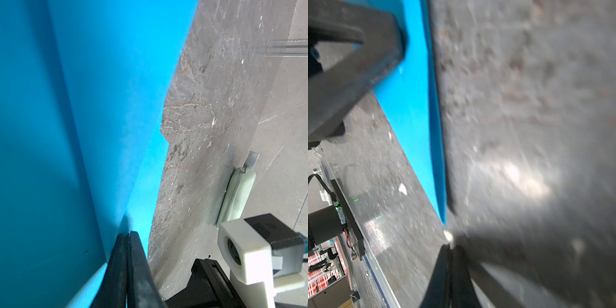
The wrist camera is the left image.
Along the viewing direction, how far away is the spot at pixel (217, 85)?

About 0.153 metres.

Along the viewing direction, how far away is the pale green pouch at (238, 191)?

About 0.441 metres.

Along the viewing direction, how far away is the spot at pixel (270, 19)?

About 0.250 metres.

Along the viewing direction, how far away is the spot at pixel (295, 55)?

About 0.623 metres.

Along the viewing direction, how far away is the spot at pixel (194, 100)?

About 0.121 metres.

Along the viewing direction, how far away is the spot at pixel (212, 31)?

About 0.111 metres.

